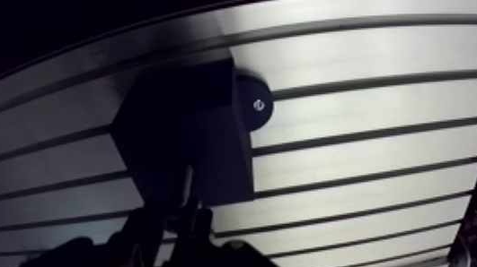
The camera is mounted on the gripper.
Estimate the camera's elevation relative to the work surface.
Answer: ~0.232 m
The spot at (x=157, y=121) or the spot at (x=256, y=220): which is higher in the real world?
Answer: the spot at (x=157, y=121)
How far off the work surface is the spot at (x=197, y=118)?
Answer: ~0.069 m
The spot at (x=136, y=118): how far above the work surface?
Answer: ~0.063 m
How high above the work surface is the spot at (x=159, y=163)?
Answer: ~0.070 m
